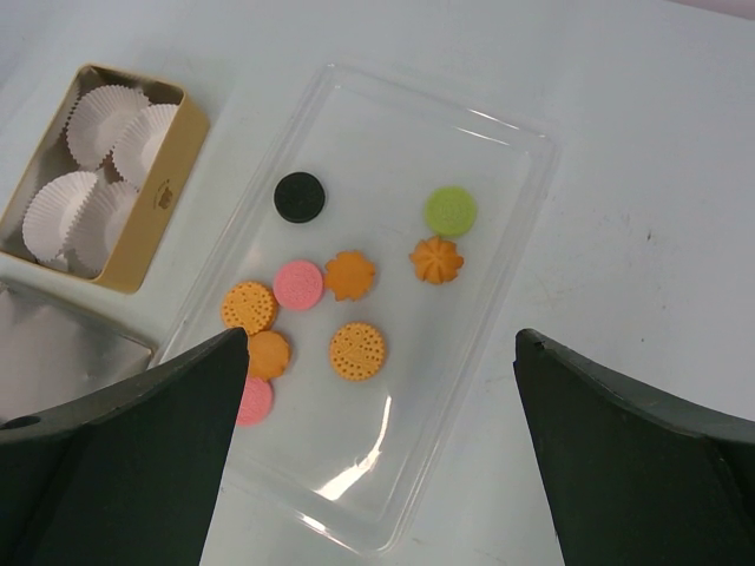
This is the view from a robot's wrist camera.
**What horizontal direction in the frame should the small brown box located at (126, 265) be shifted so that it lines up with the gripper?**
right

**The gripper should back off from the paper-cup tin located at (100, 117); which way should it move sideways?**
right

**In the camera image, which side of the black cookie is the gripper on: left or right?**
right

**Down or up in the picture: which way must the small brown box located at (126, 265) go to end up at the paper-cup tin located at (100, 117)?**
up

